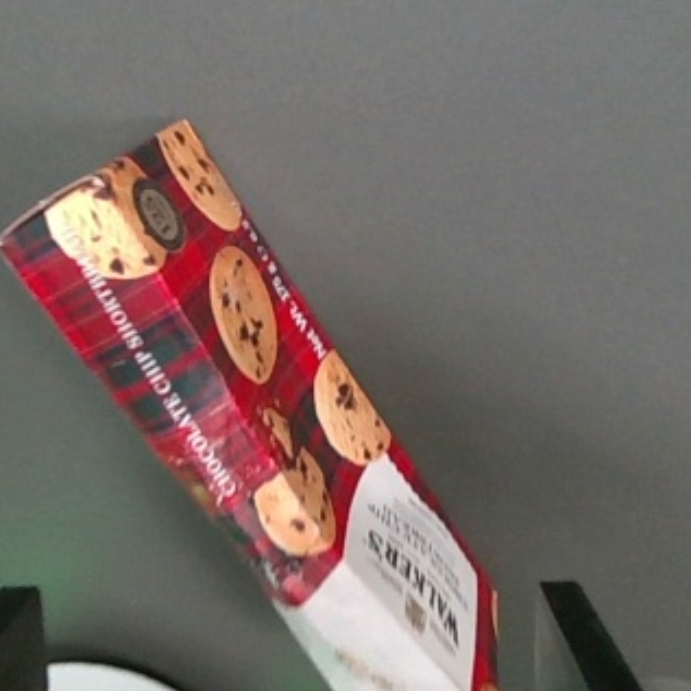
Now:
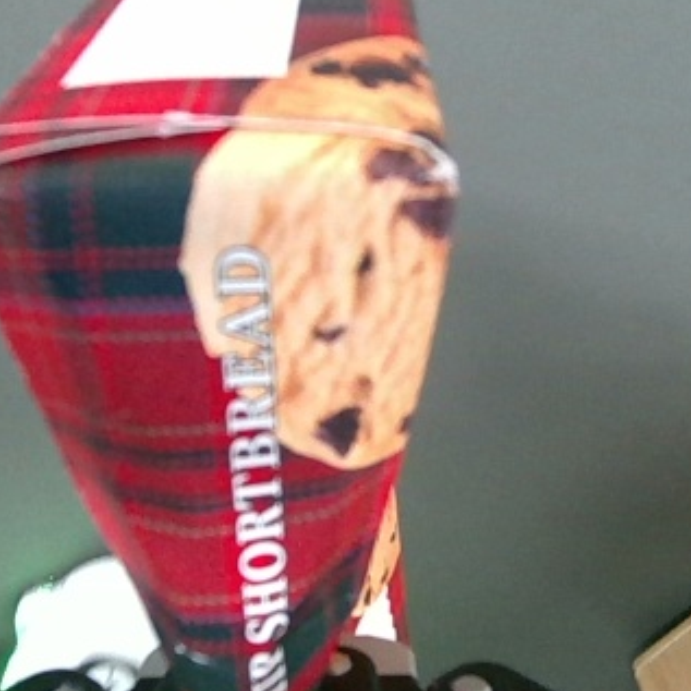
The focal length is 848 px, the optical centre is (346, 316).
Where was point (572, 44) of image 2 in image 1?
out of view
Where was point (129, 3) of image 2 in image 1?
moved
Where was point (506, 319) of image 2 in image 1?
out of view
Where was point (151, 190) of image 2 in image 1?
moved
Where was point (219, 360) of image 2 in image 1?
moved
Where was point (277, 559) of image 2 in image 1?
moved
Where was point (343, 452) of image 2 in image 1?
moved
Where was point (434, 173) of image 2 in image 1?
moved
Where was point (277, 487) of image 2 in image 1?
moved
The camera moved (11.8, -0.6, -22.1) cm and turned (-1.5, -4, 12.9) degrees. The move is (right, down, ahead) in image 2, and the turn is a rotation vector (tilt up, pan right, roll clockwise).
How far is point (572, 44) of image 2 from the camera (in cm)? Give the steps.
Match in image 1: out of view, so can't triangulate
Estimated depth ≈ 47.5 cm
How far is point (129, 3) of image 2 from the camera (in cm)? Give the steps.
Match in image 1: it moved, so can't triangulate
Estimated depth ≈ 8.6 cm
